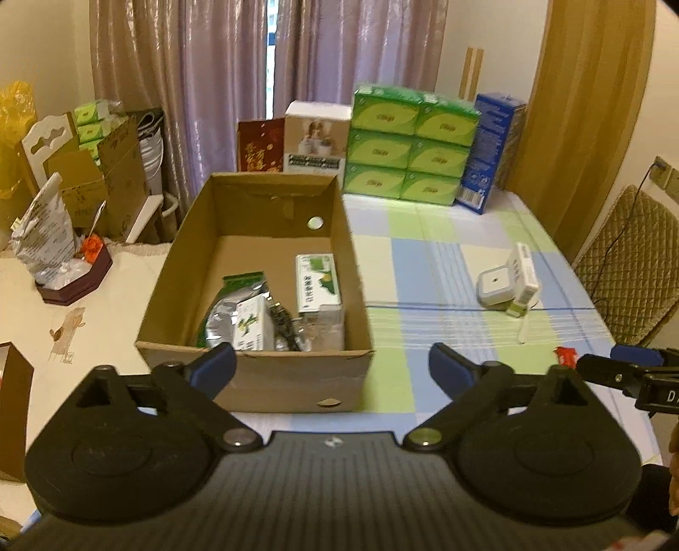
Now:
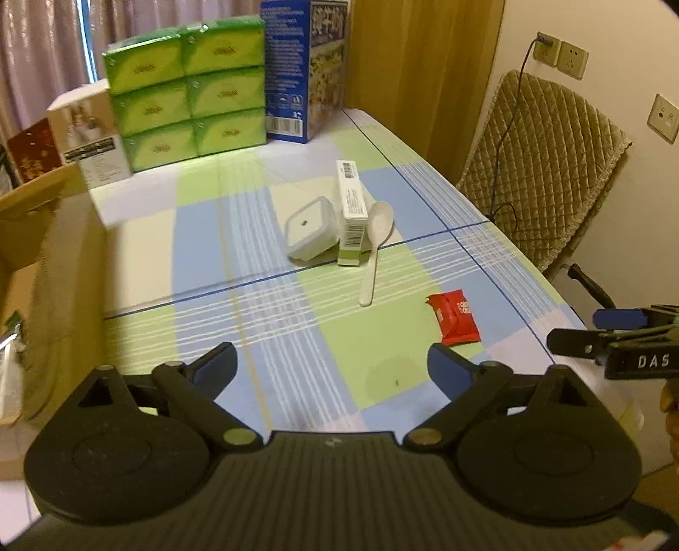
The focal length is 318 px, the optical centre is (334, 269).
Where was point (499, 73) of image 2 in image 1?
[621, 184]
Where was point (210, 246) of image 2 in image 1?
[423, 275]
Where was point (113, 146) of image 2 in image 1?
[336, 166]
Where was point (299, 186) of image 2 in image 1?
[479, 249]
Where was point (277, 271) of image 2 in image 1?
[470, 306]
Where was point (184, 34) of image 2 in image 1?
[423, 103]
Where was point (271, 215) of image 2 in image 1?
[463, 266]
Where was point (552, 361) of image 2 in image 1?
[615, 409]
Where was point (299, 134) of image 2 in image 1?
[478, 206]
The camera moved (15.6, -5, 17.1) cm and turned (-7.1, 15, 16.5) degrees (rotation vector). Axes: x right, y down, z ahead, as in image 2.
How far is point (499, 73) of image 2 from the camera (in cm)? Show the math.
Same point in image 1: (621, 184)
Lens distortion: too large to triangulate
Estimated depth ≈ 75.0 cm
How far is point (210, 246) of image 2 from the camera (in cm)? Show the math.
Same point in image 1: (423, 275)
Lens distortion: too large to triangulate
Estimated depth ≈ 37.8 cm
